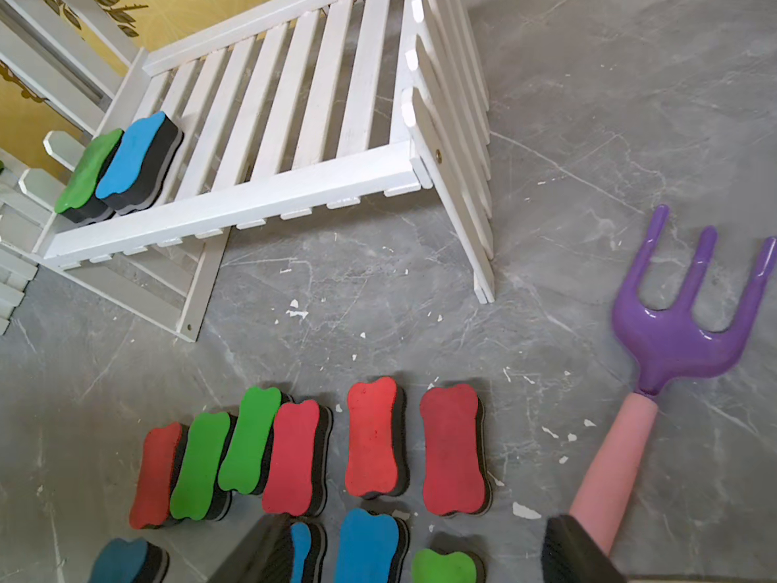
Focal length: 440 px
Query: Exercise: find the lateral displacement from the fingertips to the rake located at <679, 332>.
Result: 160 millimeters right
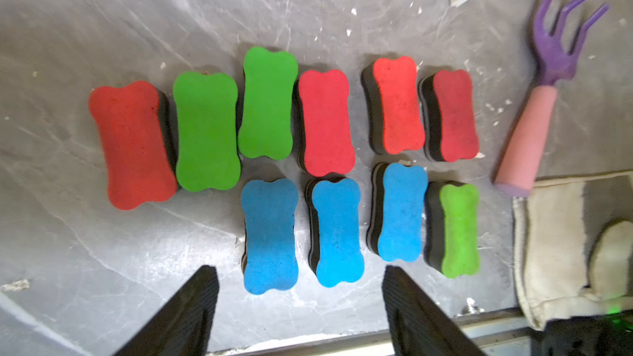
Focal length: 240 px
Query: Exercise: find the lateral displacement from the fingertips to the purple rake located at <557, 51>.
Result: 264 millimeters right
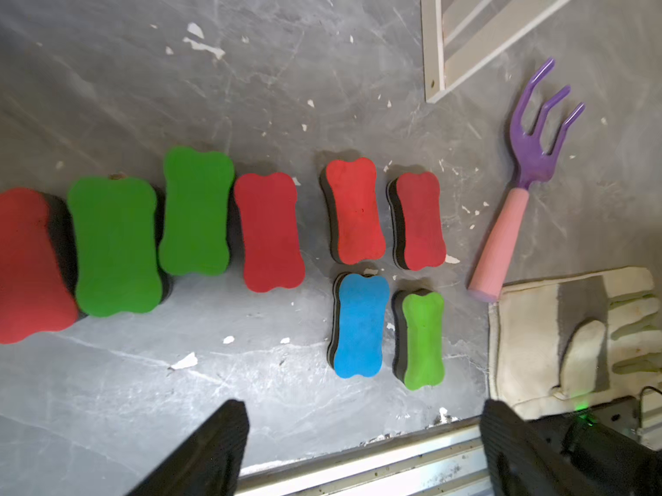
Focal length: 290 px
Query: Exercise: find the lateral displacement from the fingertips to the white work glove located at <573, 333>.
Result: 229 millimeters right
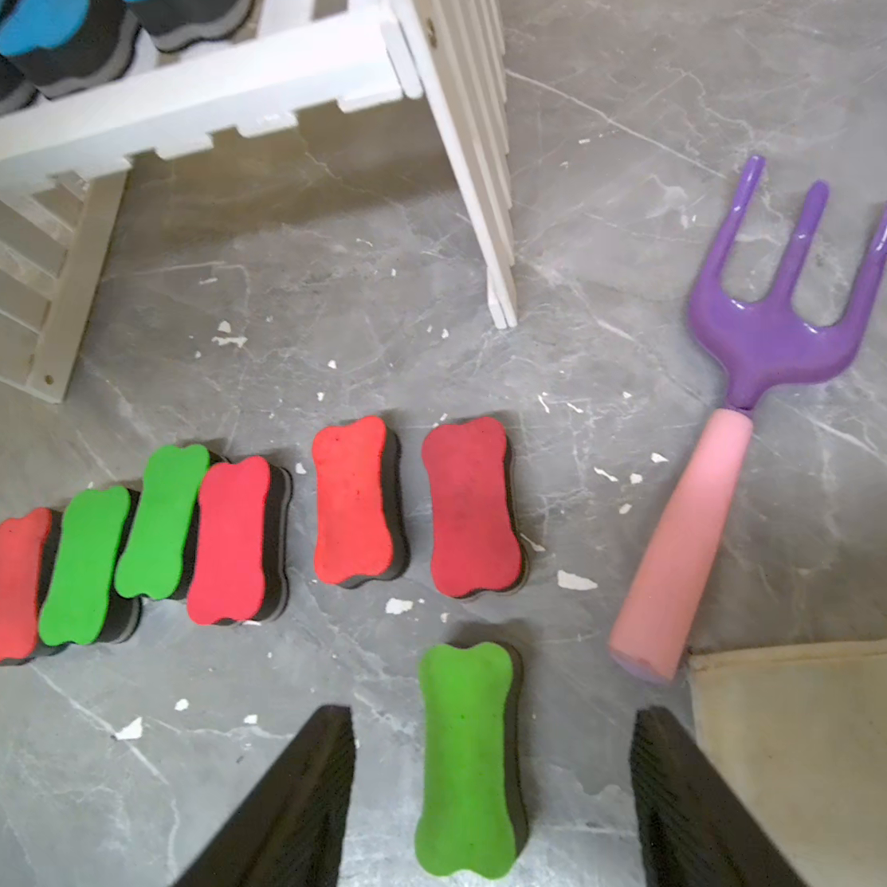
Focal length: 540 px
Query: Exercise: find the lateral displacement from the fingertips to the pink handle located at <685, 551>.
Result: 75 millimeters right
